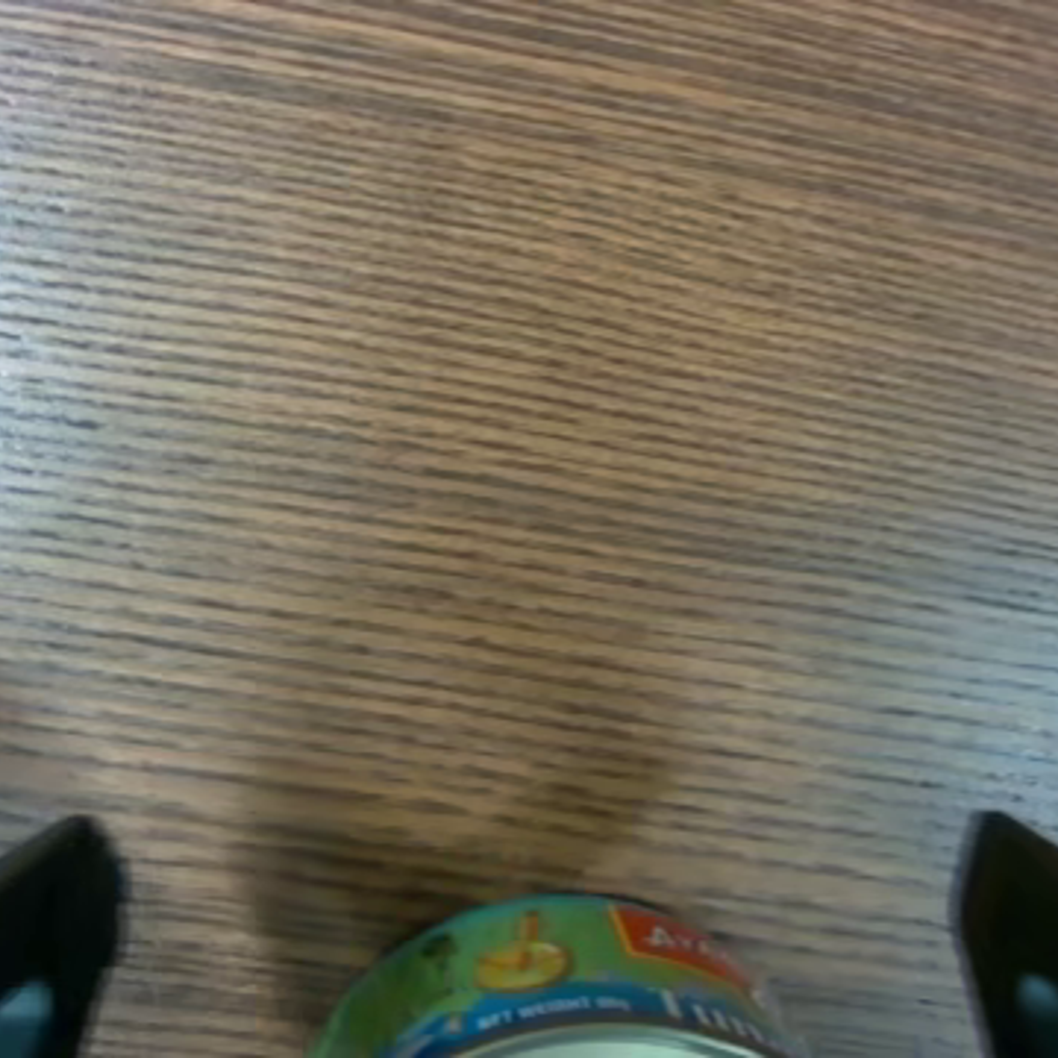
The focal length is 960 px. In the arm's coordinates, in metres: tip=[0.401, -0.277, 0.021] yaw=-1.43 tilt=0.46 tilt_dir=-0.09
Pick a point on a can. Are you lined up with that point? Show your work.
Can: at (559, 974)
Spot straight below the gripper: (504, 784)
Gap right in the picture ≈ 0.004 m
Gap up in the picture ≈ -0.014 m
Picture right, in the arm's axes = (cos(yaw), sin(yaw)) = (cos(-1.43), sin(-1.43)) = (0.140, -0.990)
Picture up, in the arm's axes = (-sin(yaw), cos(yaw)) = (0.990, 0.140)
Move = gap right · picture right + gap up · picture up = 0.004 · (0.140, -0.990) + (-0.014) · (0.990, 0.140) = (-0.013, -0.006) m
New position = tip + move = (0.401, -0.277) + (-0.013, -0.006) = (0.388, -0.283) m
Distance to move = √((-0.013)² + (-0.006)²) = 0.014 m
Lined up (within 0.02 m)? 0.014 < 0.02, so yes
